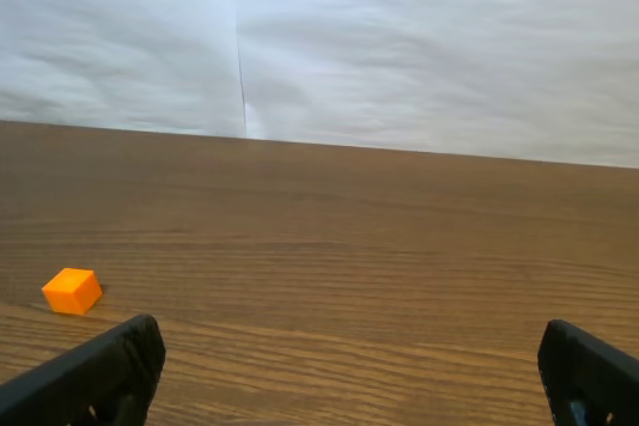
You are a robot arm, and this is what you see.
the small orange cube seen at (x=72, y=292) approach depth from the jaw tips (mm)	168
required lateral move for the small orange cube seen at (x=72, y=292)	left
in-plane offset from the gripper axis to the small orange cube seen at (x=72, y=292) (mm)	224 to the left, then 125 down
